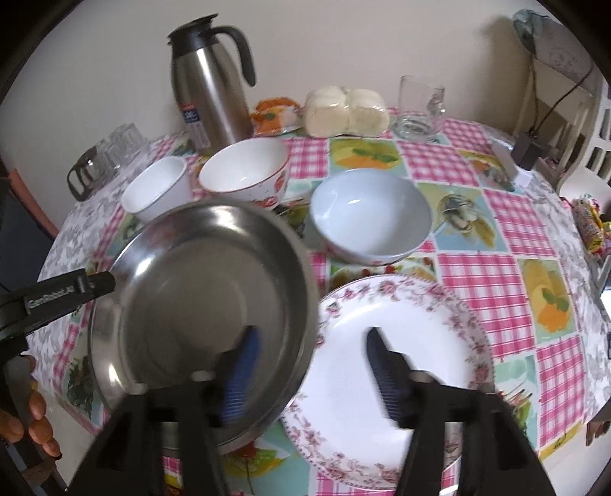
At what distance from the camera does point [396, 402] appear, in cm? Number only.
6.7

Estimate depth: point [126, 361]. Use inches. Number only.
6.3

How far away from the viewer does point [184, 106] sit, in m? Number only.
0.287

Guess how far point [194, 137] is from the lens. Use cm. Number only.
34.8

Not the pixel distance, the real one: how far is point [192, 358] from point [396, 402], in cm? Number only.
17.2

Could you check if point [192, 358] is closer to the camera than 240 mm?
yep

